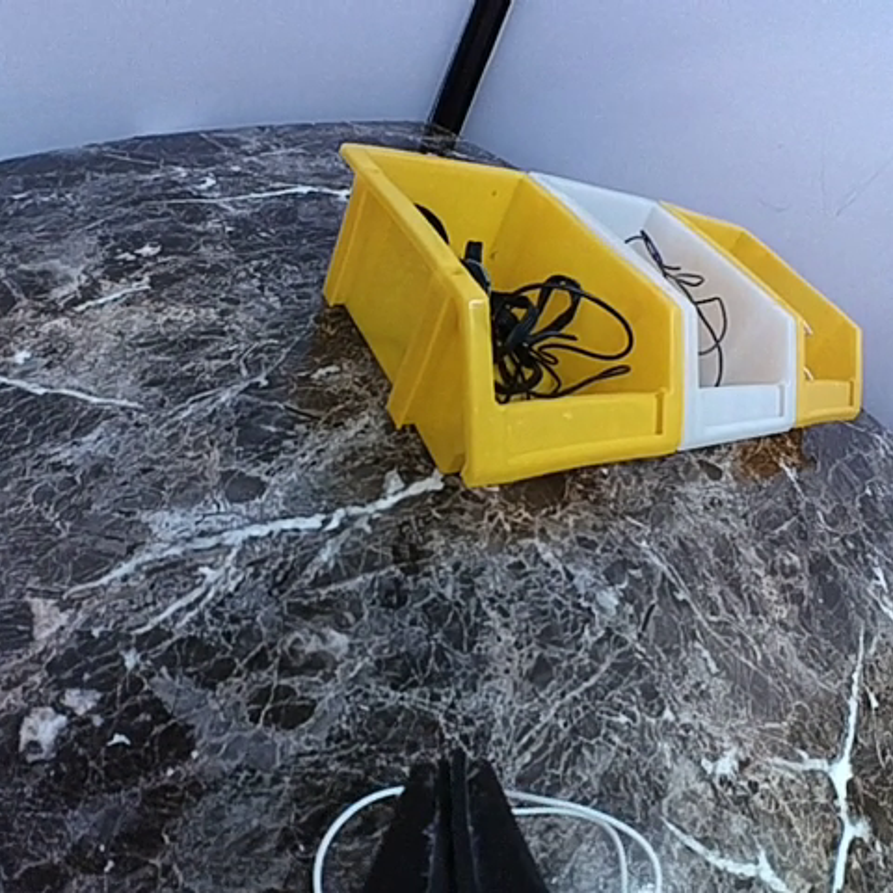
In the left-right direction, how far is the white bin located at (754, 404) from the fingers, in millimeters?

170 to the right

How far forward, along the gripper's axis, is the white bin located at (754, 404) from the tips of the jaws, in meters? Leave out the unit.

0.242

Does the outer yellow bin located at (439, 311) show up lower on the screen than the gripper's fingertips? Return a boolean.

false

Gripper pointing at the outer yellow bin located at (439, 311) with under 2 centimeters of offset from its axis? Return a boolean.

false

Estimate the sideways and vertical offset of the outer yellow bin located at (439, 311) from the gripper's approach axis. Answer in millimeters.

3 to the left, 39 up

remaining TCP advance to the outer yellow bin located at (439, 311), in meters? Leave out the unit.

0.170

